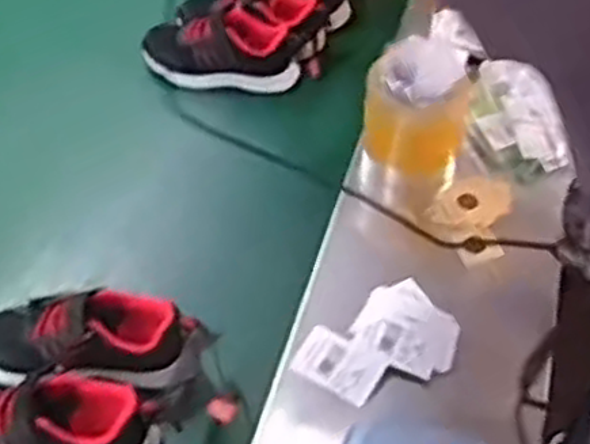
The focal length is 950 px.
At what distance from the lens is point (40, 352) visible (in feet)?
2.82

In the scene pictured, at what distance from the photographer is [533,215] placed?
3.154 feet

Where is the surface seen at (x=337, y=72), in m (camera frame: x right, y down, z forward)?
(0.052, -0.182, 1.147)

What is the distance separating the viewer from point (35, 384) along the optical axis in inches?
31.80

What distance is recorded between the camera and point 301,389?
85.8 centimetres

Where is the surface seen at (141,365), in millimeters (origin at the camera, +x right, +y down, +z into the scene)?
(-126, 119, 838)

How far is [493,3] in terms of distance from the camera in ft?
1.69

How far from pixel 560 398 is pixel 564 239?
161 mm

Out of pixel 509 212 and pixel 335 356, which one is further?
pixel 509 212

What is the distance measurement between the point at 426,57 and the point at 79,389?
1.462 feet

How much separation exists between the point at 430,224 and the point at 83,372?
1.243 feet

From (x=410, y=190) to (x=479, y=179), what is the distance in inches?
3.06

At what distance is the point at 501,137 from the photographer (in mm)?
1037

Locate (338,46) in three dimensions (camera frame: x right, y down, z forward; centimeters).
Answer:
(5.5, -22.2, 119.0)

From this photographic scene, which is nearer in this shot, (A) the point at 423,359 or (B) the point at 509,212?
(A) the point at 423,359

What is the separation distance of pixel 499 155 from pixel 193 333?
403 millimetres

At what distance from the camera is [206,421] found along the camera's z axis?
0.85 metres

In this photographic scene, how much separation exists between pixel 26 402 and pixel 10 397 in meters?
0.01

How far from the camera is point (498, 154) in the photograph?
1.04 m

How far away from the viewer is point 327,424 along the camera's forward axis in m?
0.83
